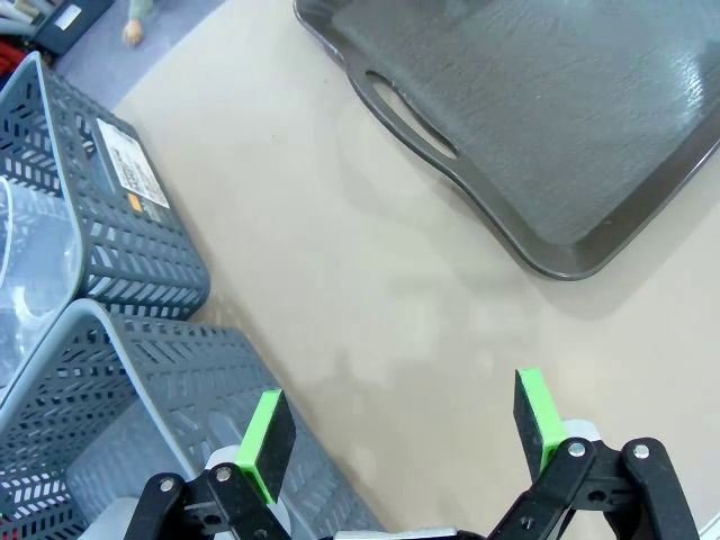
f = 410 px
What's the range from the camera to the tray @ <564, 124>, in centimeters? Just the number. 22.9
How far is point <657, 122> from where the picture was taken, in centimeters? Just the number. 21.2
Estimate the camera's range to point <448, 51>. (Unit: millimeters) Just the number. 251
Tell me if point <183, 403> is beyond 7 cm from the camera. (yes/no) yes
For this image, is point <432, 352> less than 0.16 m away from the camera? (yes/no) no
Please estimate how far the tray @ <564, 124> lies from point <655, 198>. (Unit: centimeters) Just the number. 7.5
